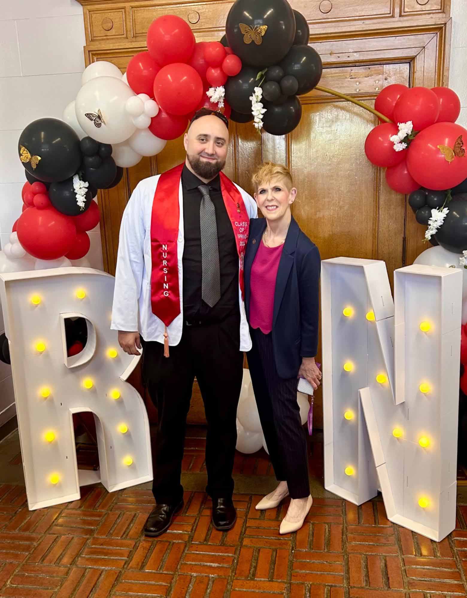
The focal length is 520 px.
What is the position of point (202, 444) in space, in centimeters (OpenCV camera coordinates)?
(-20, 92, 331)

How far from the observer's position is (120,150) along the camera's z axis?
2668mm

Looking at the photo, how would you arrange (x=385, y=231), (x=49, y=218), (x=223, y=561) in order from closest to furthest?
(x=223, y=561), (x=49, y=218), (x=385, y=231)

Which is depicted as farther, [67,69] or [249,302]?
[67,69]

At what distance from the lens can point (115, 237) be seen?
340cm

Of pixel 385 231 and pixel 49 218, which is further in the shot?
pixel 385 231

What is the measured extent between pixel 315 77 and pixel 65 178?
1.28 meters

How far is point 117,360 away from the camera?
2.79 metres

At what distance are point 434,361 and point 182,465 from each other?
1587mm

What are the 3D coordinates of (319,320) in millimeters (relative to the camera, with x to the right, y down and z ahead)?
(560, 140, 3402)

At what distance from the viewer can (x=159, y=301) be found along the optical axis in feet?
7.52

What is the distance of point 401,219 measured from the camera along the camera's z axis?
314 centimetres

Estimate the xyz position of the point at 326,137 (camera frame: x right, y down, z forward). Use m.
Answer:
(0.56, -0.97, 3.13)

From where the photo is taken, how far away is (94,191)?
2703mm

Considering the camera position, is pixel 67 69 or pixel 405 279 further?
pixel 67 69

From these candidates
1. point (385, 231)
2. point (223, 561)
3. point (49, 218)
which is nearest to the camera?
point (223, 561)

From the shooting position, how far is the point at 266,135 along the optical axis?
317cm

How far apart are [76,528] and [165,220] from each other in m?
1.51

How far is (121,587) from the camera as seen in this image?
6.82ft

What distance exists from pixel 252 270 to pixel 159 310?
446mm

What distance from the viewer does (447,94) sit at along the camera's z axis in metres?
2.56

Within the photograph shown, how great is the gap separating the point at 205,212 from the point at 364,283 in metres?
0.80

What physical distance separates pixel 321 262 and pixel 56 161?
1.33 metres
